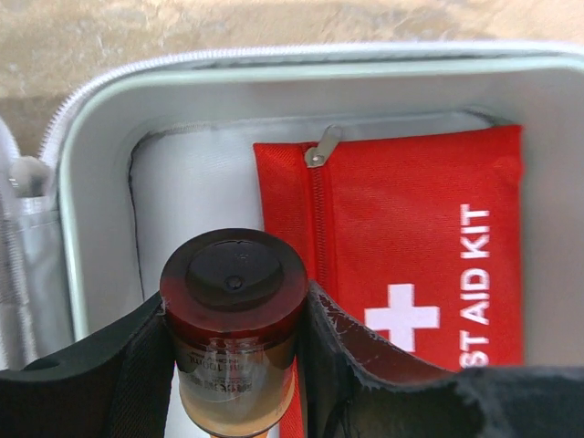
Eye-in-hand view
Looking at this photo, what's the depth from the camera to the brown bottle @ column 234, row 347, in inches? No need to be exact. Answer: Approximately 4 in.
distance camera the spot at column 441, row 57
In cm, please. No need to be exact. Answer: I'd say 14 cm.
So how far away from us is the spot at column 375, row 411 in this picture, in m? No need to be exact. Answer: About 0.05 m from the camera.
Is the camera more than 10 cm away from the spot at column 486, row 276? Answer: yes
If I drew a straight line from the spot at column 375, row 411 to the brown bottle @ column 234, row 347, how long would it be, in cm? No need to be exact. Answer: I'd say 6 cm.
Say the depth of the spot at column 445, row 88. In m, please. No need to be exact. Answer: It's 0.16 m away.
